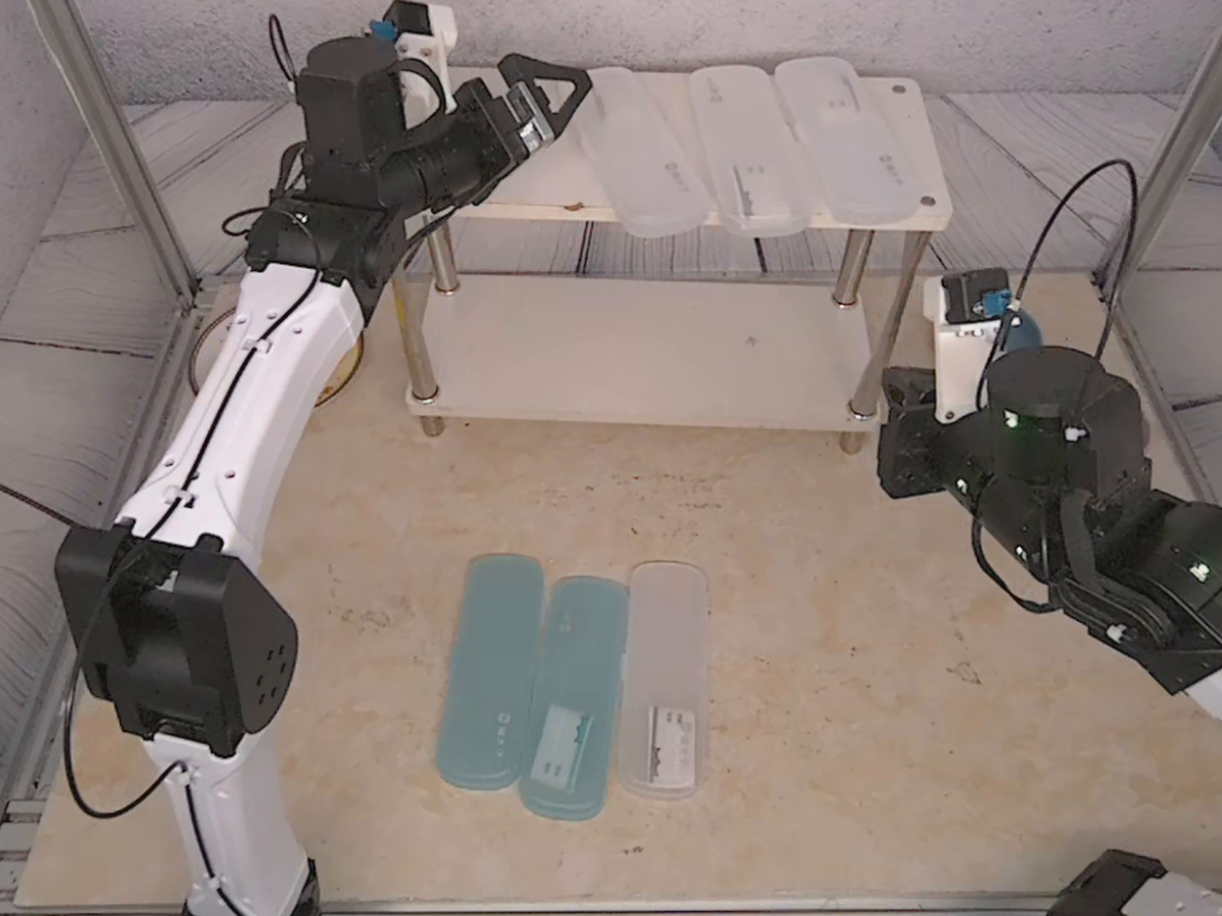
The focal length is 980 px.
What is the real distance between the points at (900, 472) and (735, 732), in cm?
37.4
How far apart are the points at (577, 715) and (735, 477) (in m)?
0.309
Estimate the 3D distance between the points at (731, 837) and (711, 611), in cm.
19.8
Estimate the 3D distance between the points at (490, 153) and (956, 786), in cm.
66.1
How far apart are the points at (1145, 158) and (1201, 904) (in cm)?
81.8
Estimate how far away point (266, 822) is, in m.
0.613
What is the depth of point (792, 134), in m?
0.858
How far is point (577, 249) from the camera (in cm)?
124.1
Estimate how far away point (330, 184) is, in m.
0.626
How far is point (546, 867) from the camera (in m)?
0.808
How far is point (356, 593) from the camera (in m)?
0.965
